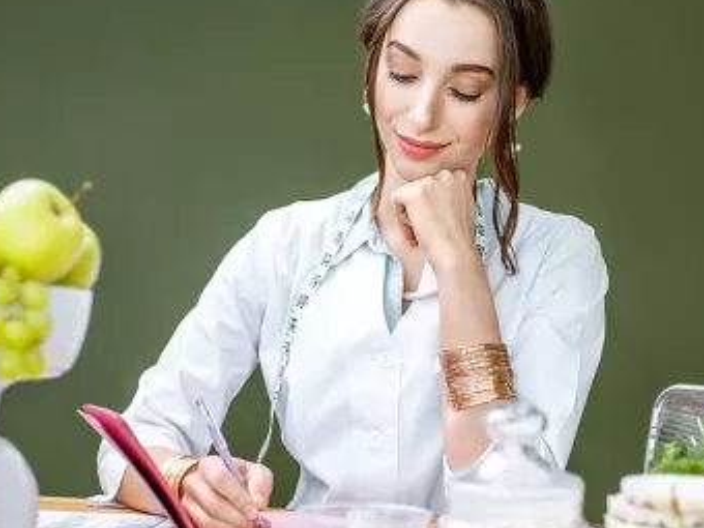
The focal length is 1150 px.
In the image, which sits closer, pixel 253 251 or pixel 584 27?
pixel 253 251

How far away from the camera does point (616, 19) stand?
378 centimetres

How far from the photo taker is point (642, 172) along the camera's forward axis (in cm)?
374

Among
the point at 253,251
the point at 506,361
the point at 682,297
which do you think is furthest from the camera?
the point at 682,297

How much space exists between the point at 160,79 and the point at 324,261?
182 cm

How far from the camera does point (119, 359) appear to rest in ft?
12.5

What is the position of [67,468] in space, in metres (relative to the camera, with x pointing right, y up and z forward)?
(-0.94, -0.68, 3.87)

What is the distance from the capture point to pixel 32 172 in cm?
390

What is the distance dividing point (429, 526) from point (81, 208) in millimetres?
2424

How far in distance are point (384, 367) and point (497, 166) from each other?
1.42 feet

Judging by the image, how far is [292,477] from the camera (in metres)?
3.79

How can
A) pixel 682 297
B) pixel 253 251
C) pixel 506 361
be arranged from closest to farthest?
pixel 506 361 → pixel 253 251 → pixel 682 297

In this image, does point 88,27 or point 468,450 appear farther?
point 88,27

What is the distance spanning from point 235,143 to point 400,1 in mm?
1880

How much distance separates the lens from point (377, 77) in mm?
2078

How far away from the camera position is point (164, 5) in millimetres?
3882

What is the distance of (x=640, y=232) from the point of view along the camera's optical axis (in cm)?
374

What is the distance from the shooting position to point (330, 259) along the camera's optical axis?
226 cm

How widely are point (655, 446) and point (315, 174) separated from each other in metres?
2.23

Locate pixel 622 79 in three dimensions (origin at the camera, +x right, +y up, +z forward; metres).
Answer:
(0.89, 0.61, 3.77)

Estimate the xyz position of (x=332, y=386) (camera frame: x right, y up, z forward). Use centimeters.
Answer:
(-4, -24, 221)

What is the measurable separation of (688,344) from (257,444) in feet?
4.79
